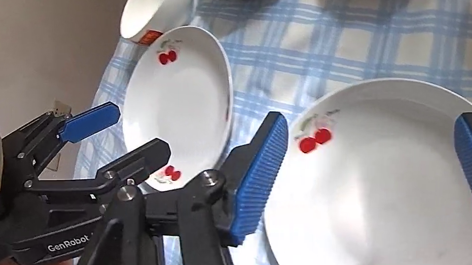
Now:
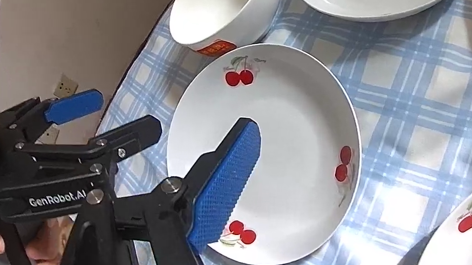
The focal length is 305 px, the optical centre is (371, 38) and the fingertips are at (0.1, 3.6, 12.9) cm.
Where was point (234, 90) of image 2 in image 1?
[165, 67]
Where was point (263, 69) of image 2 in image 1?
[182, 48]
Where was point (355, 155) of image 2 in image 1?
[230, 97]
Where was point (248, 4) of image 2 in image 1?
[163, 1]
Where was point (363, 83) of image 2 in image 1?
[243, 45]
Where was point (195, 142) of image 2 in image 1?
[141, 114]
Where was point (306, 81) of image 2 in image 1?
[207, 52]
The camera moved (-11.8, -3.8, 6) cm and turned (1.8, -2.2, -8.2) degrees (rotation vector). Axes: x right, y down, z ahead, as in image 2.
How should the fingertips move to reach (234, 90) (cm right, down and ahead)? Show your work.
In image 1: (165, 67)
Lens distortion: too large to triangulate
Depth ≈ 26.7 cm
Right of the camera ≈ -13.1 cm
Down from the camera ≈ 4.9 cm
Offset = (right, down, depth) - fingertips = (-13.1, 4.9, 26.7) - (0.1, 3.6, 12.9) = (-13.2, 1.3, 13.8) cm
Between the fingers? no
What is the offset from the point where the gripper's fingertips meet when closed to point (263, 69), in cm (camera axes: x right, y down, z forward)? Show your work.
In image 1: (182, 48)
Lens distortion: too large to triangulate
Depth ≈ 26.5 cm
Right of the camera ≈ -9.9 cm
Down from the camera ≈ 2.8 cm
Offset = (right, down, depth) - fingertips = (-9.9, 2.8, 26.5) - (0.1, 3.6, 12.9) = (-10.0, -0.8, 13.6) cm
Between the fingers? no
